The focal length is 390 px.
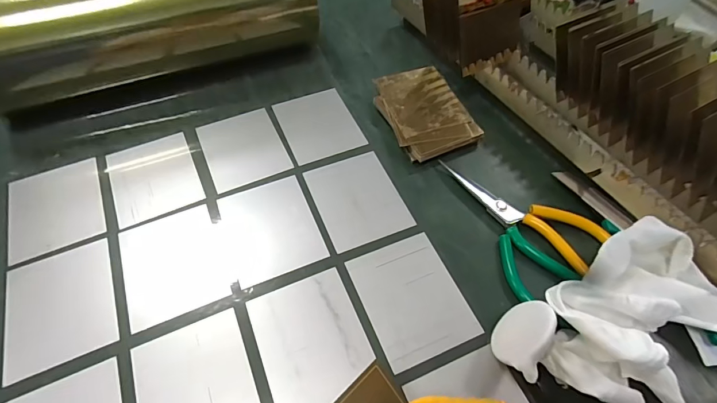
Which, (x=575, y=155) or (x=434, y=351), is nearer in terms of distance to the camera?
(x=434, y=351)

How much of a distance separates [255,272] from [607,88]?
35.4cm

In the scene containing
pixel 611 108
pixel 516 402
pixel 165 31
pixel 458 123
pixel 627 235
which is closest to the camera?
pixel 516 402

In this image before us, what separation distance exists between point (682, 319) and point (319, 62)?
1.454 feet

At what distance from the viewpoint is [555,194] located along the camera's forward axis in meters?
0.39

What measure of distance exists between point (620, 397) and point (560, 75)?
292mm

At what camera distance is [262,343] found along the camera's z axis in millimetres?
301

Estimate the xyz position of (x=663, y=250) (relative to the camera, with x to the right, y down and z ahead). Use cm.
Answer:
(24.7, 3.9, 31.5)

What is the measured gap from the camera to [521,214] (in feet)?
1.20

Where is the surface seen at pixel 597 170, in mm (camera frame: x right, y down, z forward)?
(223, -29, 363)

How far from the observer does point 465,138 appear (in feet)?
1.33

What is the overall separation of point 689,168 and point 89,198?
1.730 feet

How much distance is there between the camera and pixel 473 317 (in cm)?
31.5

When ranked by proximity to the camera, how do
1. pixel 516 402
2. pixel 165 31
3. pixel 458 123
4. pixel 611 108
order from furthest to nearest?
1. pixel 165 31
2. pixel 458 123
3. pixel 611 108
4. pixel 516 402

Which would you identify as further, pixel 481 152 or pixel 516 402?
pixel 481 152

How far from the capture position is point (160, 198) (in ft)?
1.23

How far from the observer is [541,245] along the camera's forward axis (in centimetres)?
35.0

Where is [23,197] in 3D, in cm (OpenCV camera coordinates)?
(-32.2, -0.4, 37.2)

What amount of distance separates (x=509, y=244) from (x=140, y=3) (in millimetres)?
491

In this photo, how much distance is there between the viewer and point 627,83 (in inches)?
13.24

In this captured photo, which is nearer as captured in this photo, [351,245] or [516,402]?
[516,402]

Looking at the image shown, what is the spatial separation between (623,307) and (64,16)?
1.938 ft

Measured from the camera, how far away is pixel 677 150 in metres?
0.32
